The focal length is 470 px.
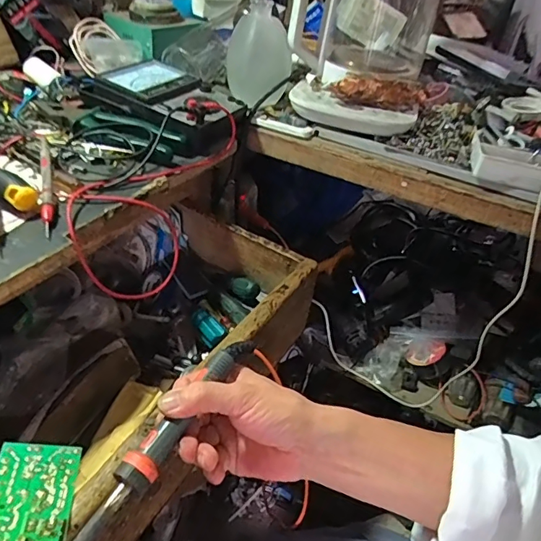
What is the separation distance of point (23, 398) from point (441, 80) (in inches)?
25.30

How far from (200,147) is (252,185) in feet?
0.545

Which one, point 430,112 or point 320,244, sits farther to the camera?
point 320,244

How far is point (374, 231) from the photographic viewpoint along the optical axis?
0.949m

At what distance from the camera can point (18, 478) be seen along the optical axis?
0.331 meters

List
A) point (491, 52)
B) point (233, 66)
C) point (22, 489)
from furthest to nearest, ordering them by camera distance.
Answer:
point (491, 52) > point (233, 66) > point (22, 489)

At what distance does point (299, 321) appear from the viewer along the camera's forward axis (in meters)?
0.567

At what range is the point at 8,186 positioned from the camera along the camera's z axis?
430mm

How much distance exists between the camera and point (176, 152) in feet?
1.803

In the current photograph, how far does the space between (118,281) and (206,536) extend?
2.196 ft

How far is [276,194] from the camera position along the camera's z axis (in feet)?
3.046

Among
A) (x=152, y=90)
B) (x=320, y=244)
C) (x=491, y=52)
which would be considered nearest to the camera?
(x=152, y=90)

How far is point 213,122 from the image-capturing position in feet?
1.899

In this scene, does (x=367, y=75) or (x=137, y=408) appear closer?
(x=137, y=408)

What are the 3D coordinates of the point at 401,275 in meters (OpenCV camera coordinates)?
(0.248, 0.010, 0.890)

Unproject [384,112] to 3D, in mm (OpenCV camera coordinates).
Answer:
(143, -197, 589)

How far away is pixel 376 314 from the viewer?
32.61 inches

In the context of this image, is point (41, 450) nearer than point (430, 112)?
Yes

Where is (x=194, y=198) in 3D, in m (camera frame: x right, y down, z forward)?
(-0.101, -0.095, 0.619)

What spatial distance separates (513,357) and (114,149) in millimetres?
659

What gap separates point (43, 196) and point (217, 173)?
0.835ft

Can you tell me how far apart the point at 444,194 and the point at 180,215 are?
1.085ft

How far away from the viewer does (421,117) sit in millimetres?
608
